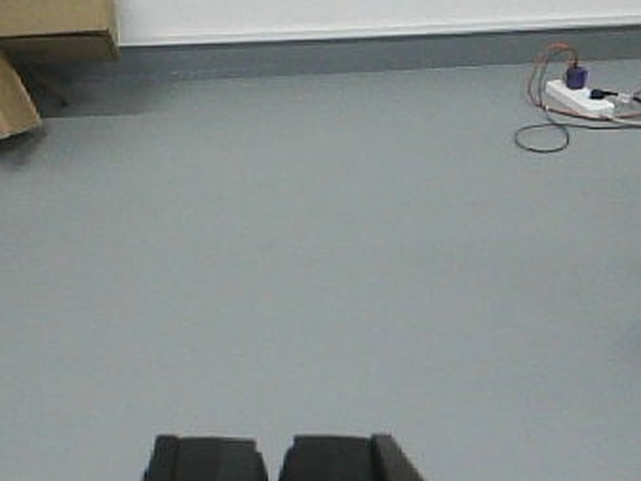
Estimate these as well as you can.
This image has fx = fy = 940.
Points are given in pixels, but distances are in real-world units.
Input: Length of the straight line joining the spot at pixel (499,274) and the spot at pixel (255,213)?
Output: 0.54 metres
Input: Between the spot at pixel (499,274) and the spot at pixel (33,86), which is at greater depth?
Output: the spot at pixel (33,86)
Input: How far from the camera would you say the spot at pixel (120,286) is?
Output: 1.80 metres
